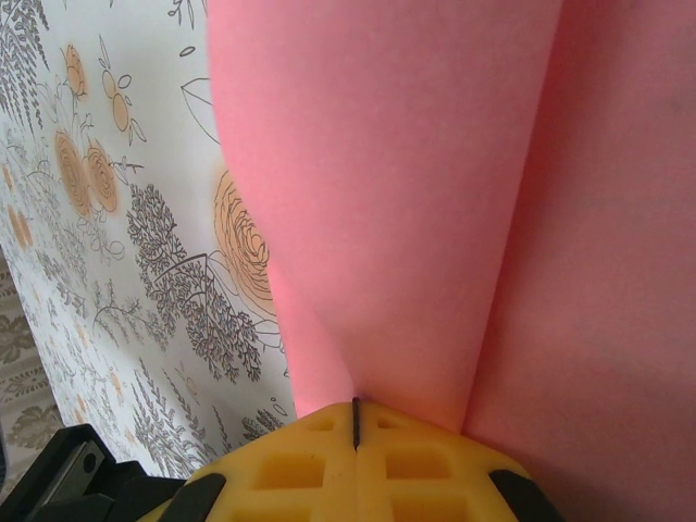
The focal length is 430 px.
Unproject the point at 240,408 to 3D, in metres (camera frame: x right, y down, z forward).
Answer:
(-0.036, 0.049, 0.140)

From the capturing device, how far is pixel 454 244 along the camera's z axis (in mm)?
62

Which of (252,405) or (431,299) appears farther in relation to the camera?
(252,405)

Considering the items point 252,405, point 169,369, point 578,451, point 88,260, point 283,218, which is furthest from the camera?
point 88,260

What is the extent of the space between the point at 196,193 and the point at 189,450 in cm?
13.4

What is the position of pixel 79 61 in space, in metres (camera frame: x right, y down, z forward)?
(-0.098, -0.072, 0.151)

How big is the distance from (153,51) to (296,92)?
6.8 centimetres

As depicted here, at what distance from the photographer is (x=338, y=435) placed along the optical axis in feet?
0.24

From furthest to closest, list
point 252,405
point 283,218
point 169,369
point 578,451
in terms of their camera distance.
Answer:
point 169,369, point 252,405, point 283,218, point 578,451

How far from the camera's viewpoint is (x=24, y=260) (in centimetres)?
37.4

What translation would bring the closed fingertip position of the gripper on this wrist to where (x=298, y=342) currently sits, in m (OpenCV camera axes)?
(-0.013, -0.017, 0.005)

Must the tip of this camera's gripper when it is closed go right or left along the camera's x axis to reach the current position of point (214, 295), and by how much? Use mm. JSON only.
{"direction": "left", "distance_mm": 43}

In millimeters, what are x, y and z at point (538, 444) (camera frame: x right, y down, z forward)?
(29, 29, 66)

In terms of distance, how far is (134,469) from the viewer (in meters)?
0.15

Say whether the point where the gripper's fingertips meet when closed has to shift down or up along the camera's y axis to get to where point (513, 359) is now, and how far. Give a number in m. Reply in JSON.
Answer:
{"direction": "up", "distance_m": 0.021}

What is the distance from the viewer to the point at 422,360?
0.07m

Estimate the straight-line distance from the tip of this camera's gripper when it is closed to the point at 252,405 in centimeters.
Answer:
5.2

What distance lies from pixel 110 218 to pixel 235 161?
0.377 ft

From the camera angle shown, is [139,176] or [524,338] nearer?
[524,338]

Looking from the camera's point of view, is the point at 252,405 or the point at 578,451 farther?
the point at 252,405

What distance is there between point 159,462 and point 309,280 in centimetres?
21.7

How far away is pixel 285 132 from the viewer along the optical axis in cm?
7.5

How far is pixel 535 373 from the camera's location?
63 millimetres

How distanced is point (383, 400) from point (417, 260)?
3.4 centimetres

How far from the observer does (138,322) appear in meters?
0.19

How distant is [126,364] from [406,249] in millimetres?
215

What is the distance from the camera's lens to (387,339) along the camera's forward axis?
77mm
